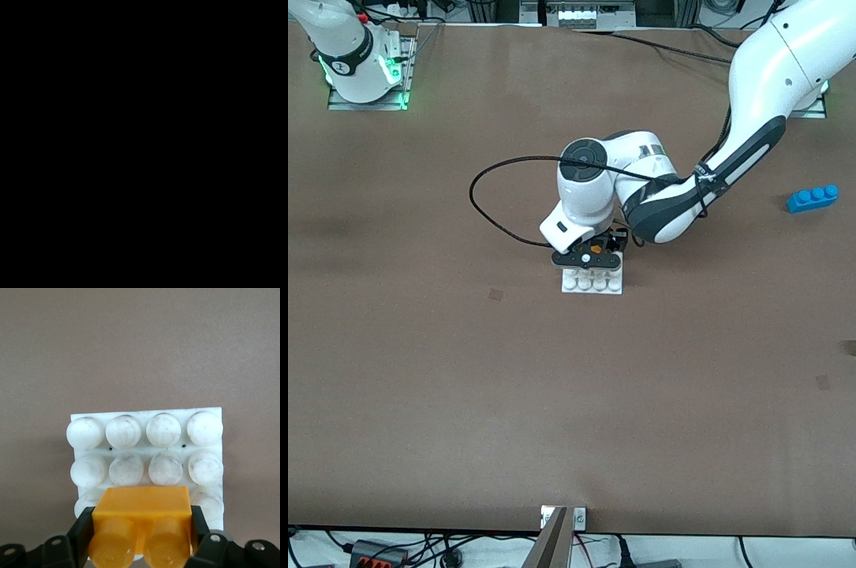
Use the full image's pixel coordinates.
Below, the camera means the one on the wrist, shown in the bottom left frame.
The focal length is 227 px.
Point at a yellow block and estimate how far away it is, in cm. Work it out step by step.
Location: (142, 512)
Edge pixels: (93, 527), (191, 527)
Size in the image = 191 − 93 = 98 px
Real size ≈ 6.0 cm
Distance from the camera = focal length × real size / size in the image = 227 × 6.0 / 98 = 13.9 cm
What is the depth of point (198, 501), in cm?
17.8
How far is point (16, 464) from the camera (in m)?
0.208
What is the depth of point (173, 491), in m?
0.159
